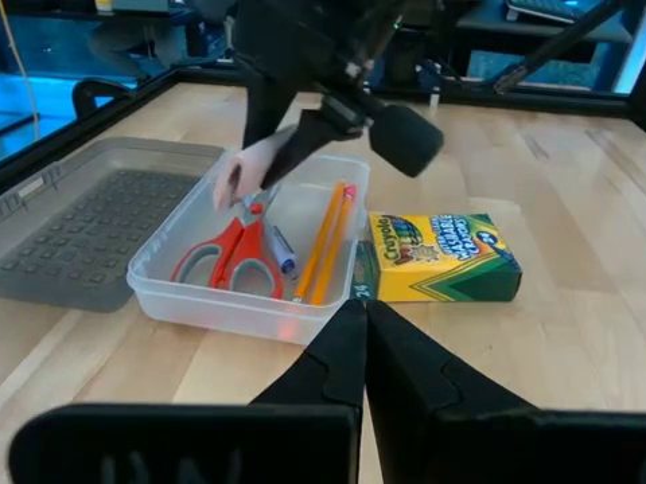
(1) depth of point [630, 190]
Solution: About 18.1 in.
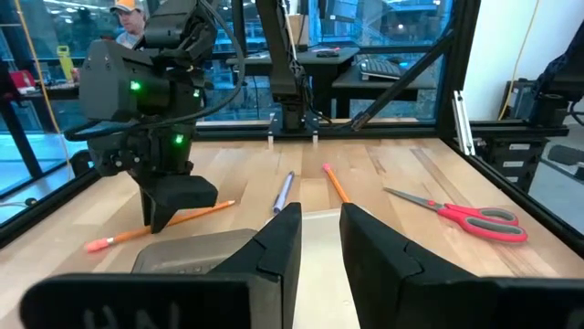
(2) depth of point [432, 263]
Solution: About 2.5 in.
